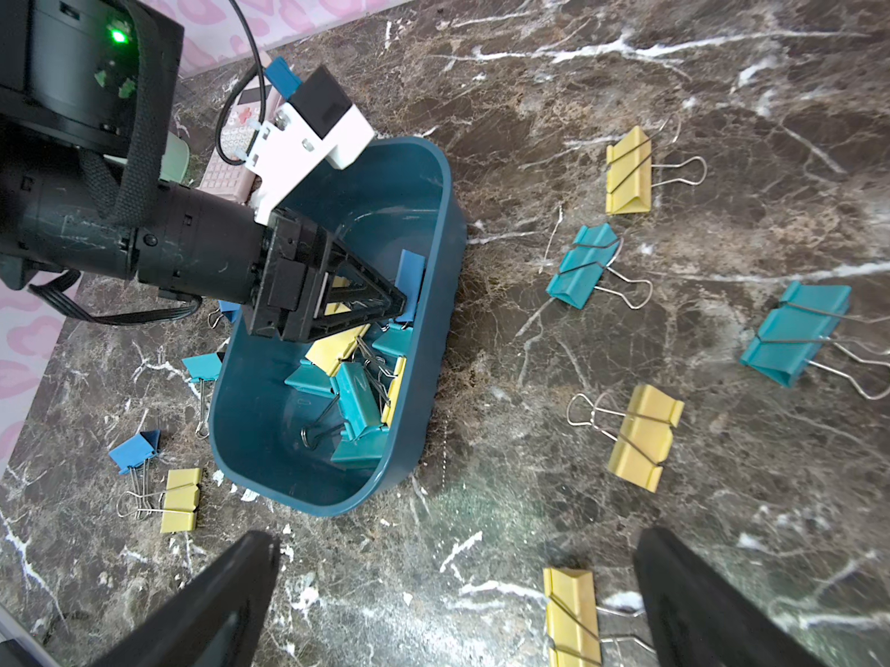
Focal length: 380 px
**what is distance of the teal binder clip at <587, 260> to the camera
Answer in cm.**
24.3 cm

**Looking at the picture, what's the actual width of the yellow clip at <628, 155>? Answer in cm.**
2.8 cm

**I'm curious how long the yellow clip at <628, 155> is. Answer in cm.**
5.2 cm

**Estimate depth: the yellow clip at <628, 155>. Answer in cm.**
25.6 cm

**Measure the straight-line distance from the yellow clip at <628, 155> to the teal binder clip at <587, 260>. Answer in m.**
0.077 m

